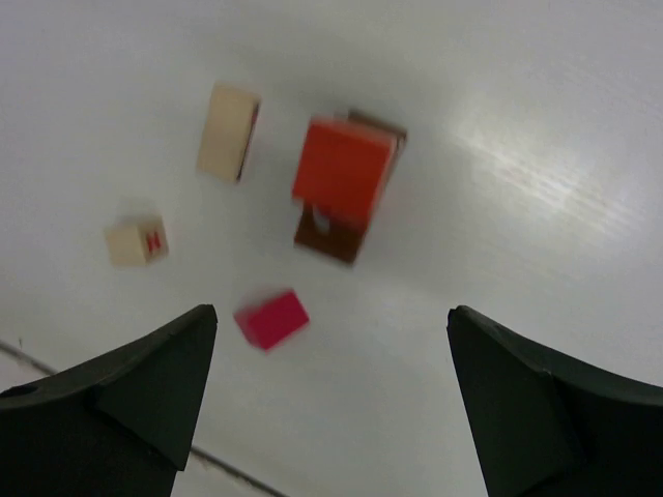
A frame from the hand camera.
If a torch held at the camera lights two identical objects, which ends up lit more strongly, the brown block at (x=339, y=240) or the pale wood block at (x=233, y=108)?

The brown block.

If the next step is grabbing the magenta block at (x=267, y=323), which way, left or right in the camera image, should the gripper head?

Left.

Sweeping your eyes across the image from right to left, which do you reach first, the pale wood block at (x=233, y=108) or the brown block at (x=339, y=240)?

The brown block.

If you pan a magnifier downward starting at the photo's top edge, which of the brown block at (x=339, y=240) or the magenta block at (x=267, y=323) does it pass over first?

The brown block.

If this scene were split into depth-ordered layers for compositing, would the layer for the magenta block at (x=267, y=323) sit above the layer for the orange block at (x=346, y=155)?

No.

Making a collage where they overlap and the real depth order is kept, which of the magenta block at (x=267, y=323) or the brown block at (x=339, y=240) goes behind?

The magenta block.

